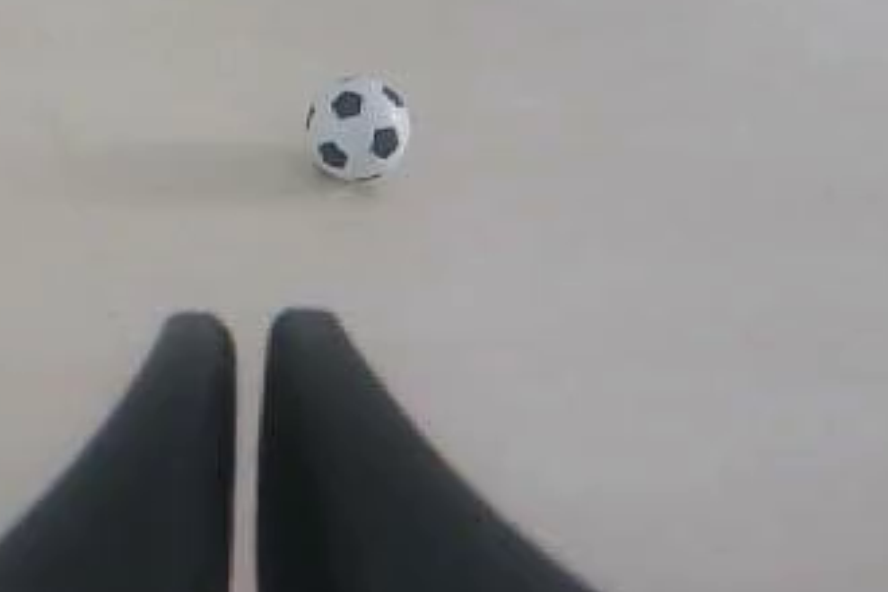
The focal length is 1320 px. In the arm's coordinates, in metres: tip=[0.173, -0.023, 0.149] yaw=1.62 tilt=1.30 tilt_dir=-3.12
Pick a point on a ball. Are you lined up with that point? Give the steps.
Ball: at (359, 130)
Spot straight below the gripper: below the picture
Offset right in the picture ≈ 0.049 m
Offset up in the picture ≈ 0.269 m
Picture right, in the arm's axes = (cos(yaw), sin(yaw)) = (cos(1.62), sin(1.62)) = (-0.049, 0.999)
Picture up, in the arm's axes = (-sin(yaw), cos(yaw)) = (-0.999, -0.049)
Move = offset right · picture right + offset up · picture up = 0.049 · (-0.049, 0.999) + 0.269 · (-0.999, -0.049) = (-0.271, 0.036) m
Goal = tip + move = (0.173, -0.023) + (-0.271, 0.036) = (-0.098, 0.013) m
Distance to move = √((-0.271)² + 0.036²) = 0.273 m
Lined up (within 0.02 m)? 0.273 ≥ 0.02, so no
